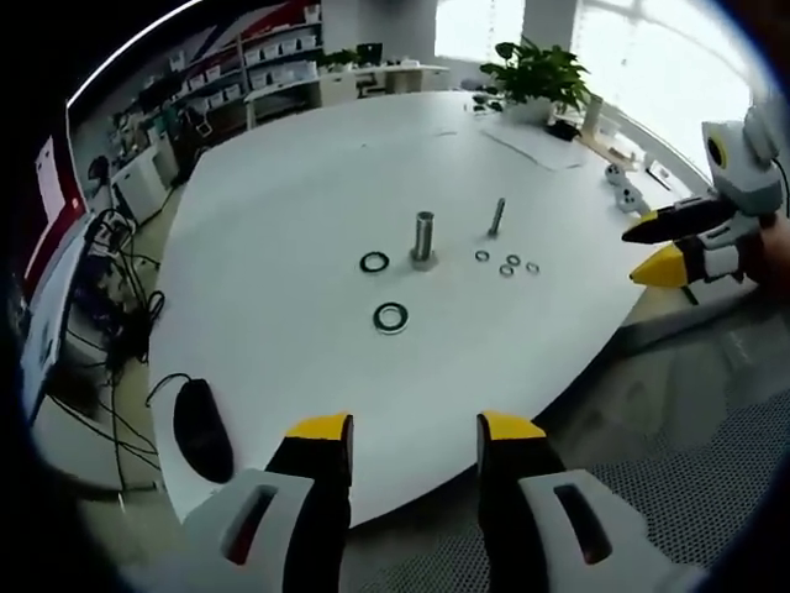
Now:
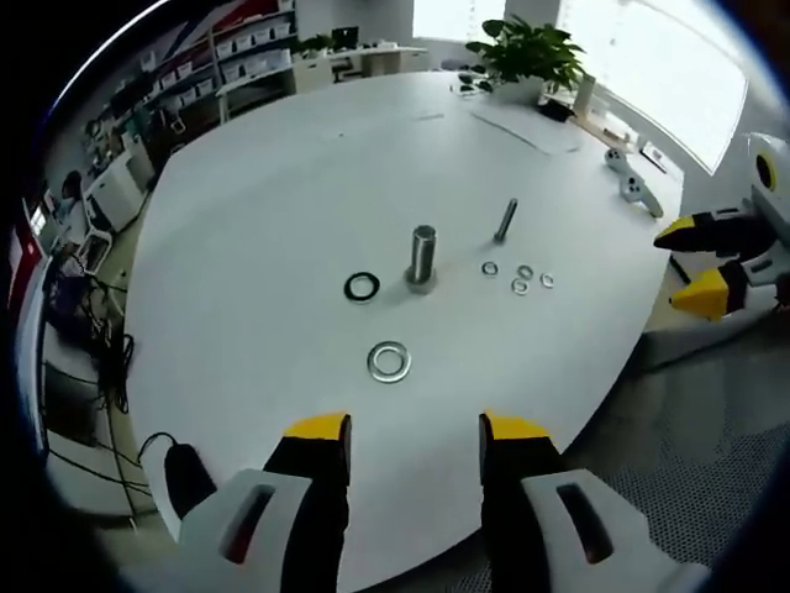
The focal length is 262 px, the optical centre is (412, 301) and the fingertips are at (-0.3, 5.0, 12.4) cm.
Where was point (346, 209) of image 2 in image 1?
[364, 204]
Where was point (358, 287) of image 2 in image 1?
[371, 262]
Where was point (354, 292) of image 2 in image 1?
[368, 266]
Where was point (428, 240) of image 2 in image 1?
[428, 221]
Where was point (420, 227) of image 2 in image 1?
[422, 213]
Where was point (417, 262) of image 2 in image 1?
[420, 241]
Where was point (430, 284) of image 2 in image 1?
[430, 263]
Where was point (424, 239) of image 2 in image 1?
[424, 220]
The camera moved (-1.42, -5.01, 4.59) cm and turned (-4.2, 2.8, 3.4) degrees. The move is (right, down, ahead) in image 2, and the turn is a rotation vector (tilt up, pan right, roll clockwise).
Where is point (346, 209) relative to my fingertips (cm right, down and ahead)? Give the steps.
Same point in image 1: (364, 204)
Lens distortion: small
Without the rotation = (364, 204) rotated by (4.2, -2.8, -3.4) degrees = (342, 184)
Shift in y = 184 − 209 = -25 px
Pixels from centre = 184 − 301 = -117 px
Depth = (focal length × move down − pixels from centre × move ahead) / shift = (262 × (-5.01) − (-117) × 4.59) / (-25) = (-1312.62 − (-537.03)) / (-25) = -775.59 / (-25) = 31.0 cm
Right of the camera ≈ -8.4 cm
Down from the camera ≈ -11.6 cm
Offset = (right, down, depth) − fingertips = (-8.4, -11.6, 31.0) − (-0.3, 5.0, 12.4) = (-8.1, -16.6, 18.6) cm
Is that point where the fingertips would close? no
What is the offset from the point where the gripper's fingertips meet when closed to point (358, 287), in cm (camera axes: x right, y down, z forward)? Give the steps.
Same point in image 1: (371, 262)
Lens distortion: small
Without the rotation = (371, 262) rotated by (4.2, -2.8, -3.4) degrees = (354, 245)
Shift in y = 245 − 287 = -42 px
Pixels from centre = 245 − 301 = -56 px
Depth = (focal length × move down − pixels from centre × move ahead) / shift = (262 × (-5.01) − (-56) × 4.59) / (-42) = (-1312.62 − (-257.04)) / (-42) = -1055.58 / (-42) = 25.1 cm
Right of the camera ≈ -5.3 cm
Down from the camera ≈ -1.4 cm
Offset = (right, down, depth) − fingertips = (-5.3, -1.4, 25.1) − (-0.3, 5.0, 12.4) = (-5.0, -6.4, 12.7) cm
Is that point where the fingertips would close? no
